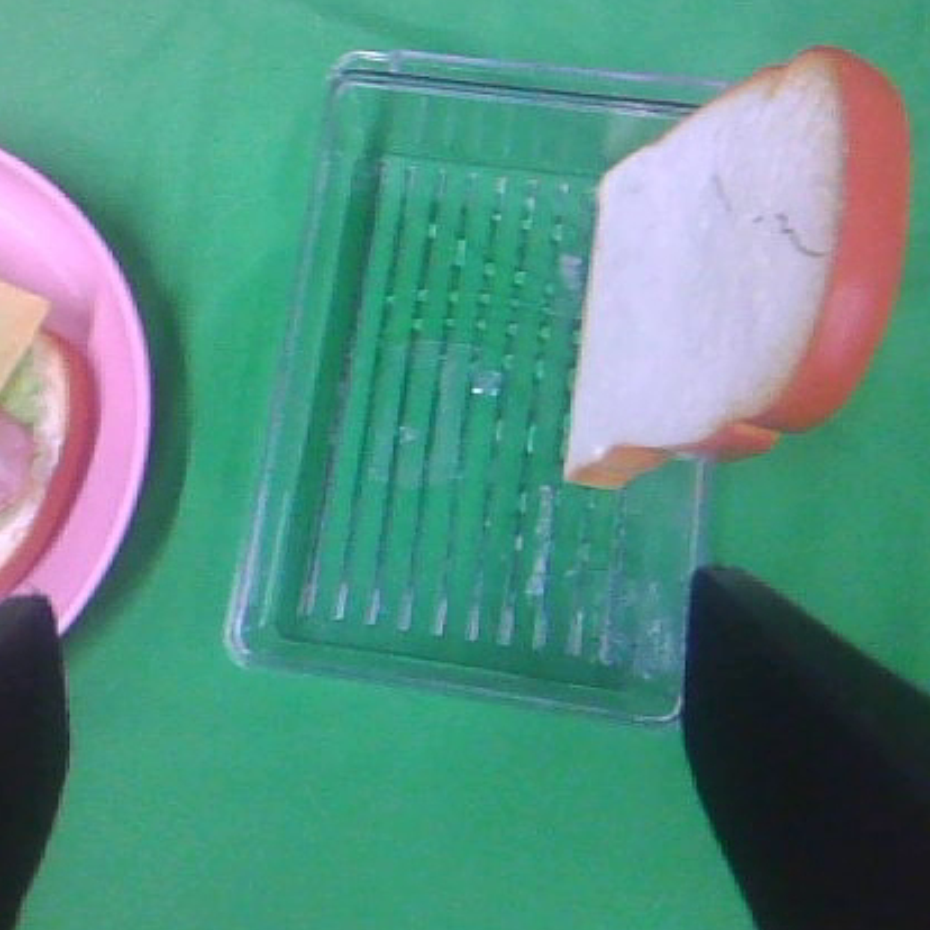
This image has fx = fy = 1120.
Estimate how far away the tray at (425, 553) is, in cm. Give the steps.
Physical size ≈ 21.1 cm
Edge pixels: (450, 688), (541, 66)
Size in the image = sqrt((541 - 450)^2 + (688 - 66)^2) = 629 px
Distance from the camera = focal length * physical size / size in the image = 1120 * 21.1 / 629 = 37.6 cm
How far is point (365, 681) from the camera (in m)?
0.368
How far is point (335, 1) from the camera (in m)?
0.432
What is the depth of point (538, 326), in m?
0.395
